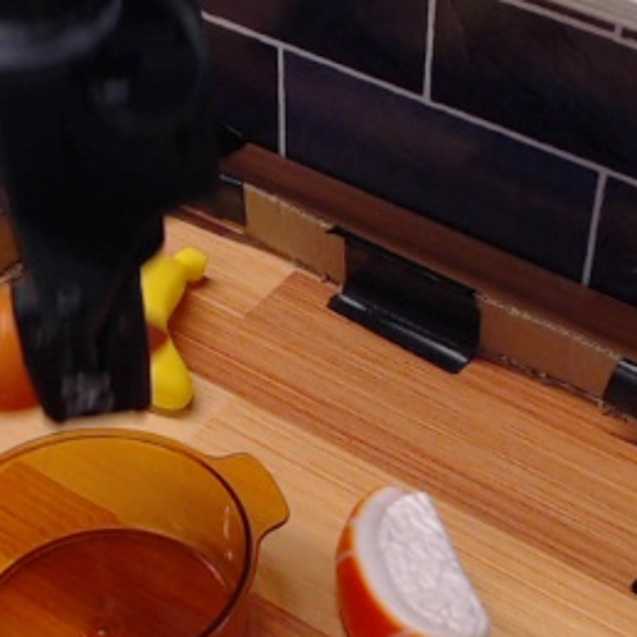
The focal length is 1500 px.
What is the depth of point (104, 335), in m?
0.33
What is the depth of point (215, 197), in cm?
33.1
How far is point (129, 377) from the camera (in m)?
0.34
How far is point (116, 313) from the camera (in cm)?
32.8
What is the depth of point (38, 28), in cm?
29.3
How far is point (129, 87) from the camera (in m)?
0.30
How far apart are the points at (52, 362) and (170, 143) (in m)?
0.06
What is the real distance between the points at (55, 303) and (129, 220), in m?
0.03
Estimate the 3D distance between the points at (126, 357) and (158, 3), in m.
0.08
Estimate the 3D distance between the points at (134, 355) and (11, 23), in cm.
7.9
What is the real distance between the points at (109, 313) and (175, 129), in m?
0.04
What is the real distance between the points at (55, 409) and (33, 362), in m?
0.02
